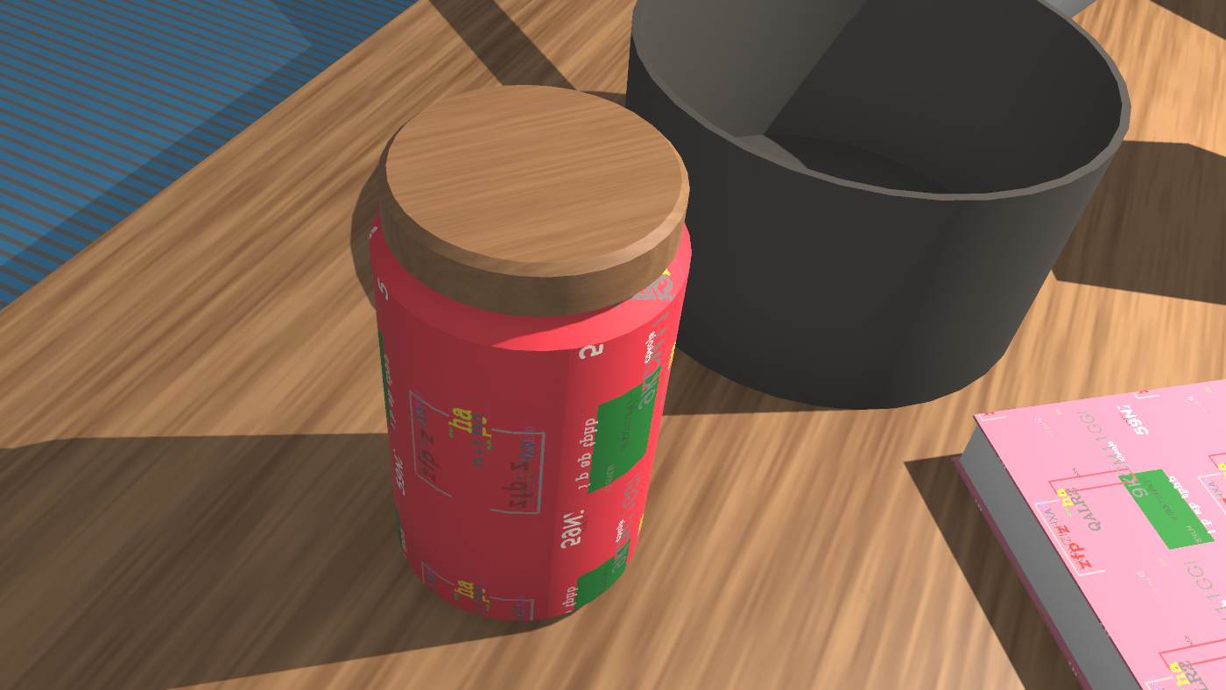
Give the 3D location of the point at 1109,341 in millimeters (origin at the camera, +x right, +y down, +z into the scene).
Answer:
(193, -2, 411)

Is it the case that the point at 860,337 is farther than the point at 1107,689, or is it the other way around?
the point at 860,337

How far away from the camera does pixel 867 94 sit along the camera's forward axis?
0.464m

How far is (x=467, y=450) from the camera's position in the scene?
24.7cm

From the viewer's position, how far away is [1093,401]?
1.161 feet

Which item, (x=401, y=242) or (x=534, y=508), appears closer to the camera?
(x=401, y=242)

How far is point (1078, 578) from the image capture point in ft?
0.996

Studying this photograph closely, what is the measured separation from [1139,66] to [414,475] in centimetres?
48.2

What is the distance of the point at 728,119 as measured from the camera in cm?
47.0

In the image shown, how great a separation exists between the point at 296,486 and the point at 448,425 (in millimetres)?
109

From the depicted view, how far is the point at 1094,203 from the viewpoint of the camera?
1.556 feet

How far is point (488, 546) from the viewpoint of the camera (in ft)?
0.894

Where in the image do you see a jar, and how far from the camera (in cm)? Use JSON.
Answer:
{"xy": [525, 340], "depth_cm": 22.0}

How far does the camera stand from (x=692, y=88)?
0.445m

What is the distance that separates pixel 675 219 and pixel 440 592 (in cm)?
13.7

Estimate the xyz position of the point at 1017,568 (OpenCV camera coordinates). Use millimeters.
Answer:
(126, 70, 331)

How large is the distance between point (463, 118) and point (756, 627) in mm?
169

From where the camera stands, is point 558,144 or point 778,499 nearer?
point 558,144
